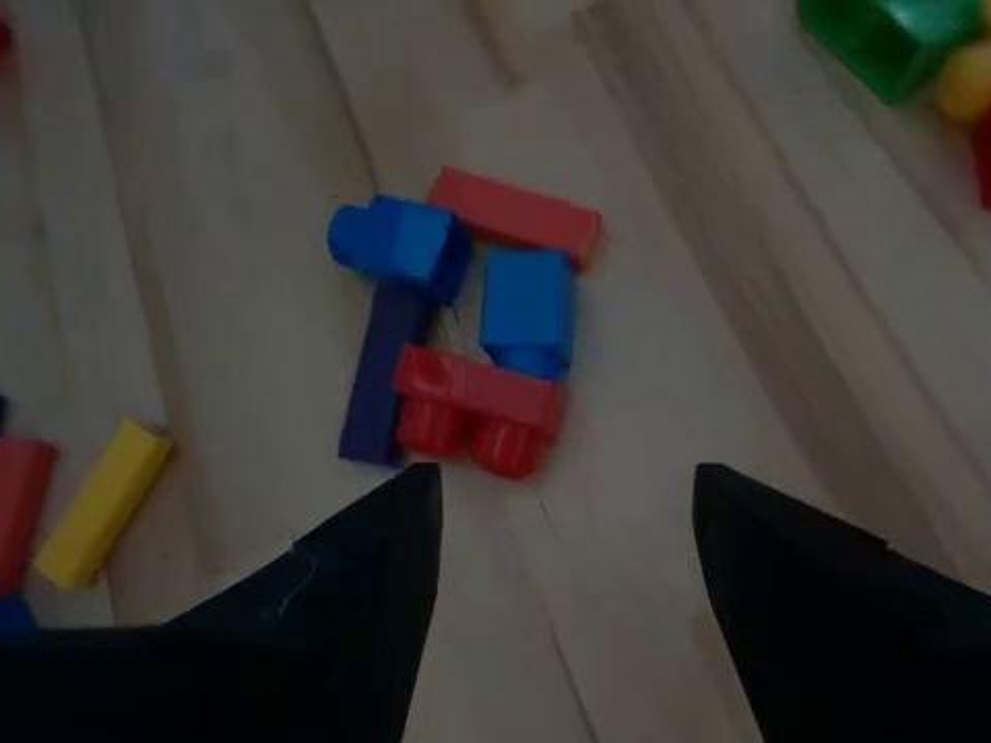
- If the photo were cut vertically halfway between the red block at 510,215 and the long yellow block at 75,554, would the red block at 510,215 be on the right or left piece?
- Right.
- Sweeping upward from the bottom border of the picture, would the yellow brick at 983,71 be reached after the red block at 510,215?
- Yes.
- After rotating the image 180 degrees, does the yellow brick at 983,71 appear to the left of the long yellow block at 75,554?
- Yes.
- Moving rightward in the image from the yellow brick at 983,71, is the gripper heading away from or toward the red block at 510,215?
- Away from.
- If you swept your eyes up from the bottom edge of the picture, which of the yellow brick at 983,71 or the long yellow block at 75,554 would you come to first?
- The long yellow block.
